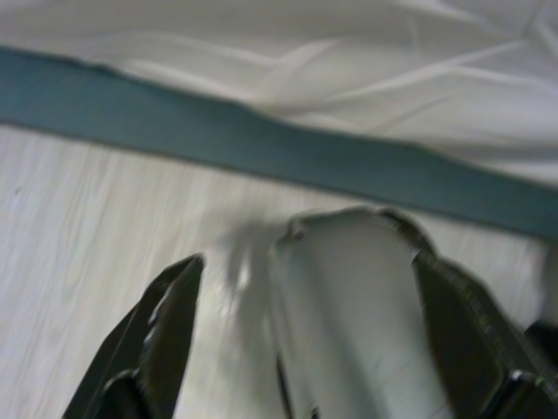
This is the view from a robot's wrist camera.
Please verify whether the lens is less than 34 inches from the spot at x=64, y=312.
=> Yes.
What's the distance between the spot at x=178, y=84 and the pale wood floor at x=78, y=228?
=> About 13.9 inches.
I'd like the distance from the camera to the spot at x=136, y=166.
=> About 19.8 inches.
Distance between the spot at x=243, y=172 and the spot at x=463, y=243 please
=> About 13.3 inches.
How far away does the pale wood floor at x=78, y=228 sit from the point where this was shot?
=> About 19.3 inches.
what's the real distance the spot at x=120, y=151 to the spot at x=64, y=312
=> About 9.1 inches.
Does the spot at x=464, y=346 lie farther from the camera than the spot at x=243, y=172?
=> No.
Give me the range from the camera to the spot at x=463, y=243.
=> About 20.5 inches.
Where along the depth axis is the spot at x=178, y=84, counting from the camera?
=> About 9.2 inches.
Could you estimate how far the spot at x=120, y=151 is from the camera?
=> About 19.9 inches.
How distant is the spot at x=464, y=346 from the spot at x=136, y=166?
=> About 19.7 inches.
